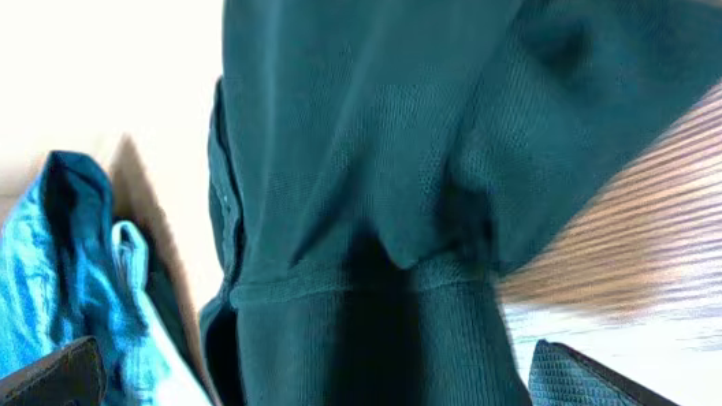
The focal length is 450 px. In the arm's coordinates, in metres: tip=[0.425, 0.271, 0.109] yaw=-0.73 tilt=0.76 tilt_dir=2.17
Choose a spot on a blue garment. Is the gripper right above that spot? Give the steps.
Blue garment: at (67, 269)
Where the gripper would land: (512, 240)
Error right in the picture: about -0.351 m
Error up in the picture: about -0.102 m
Picture right, in the arm's axes = (cos(yaw), sin(yaw)) = (cos(-0.73), sin(-0.73)) = (0.745, -0.667)
Picture up, in the arm's axes = (-sin(yaw), cos(yaw)) = (0.667, 0.745)
Move = error right * picture right + error up * picture up = -0.351 * (0.745, -0.667) + (-0.102) * (0.667, 0.745) = (-0.330, 0.158) m
Goal = tip + move = (0.425, 0.271) + (-0.330, 0.158) = (0.095, 0.429) m
Distance to move = sqrt((-0.330)^2 + 0.158^2) = 0.366 m
Lined up (within 0.02 m)? 0.366 >= 0.02, so no
